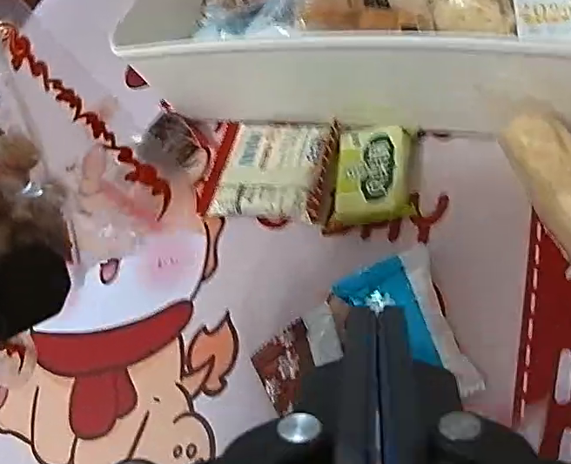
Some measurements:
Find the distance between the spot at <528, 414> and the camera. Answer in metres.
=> The spot at <528, 414> sits about 0.220 metres away.
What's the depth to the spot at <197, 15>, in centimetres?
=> 39.2 centimetres.
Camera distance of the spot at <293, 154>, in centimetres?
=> Estimated at 32.1 centimetres.
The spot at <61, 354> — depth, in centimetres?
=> Approximately 34.4 centimetres.
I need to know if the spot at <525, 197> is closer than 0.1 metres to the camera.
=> No
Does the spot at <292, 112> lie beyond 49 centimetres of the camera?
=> No
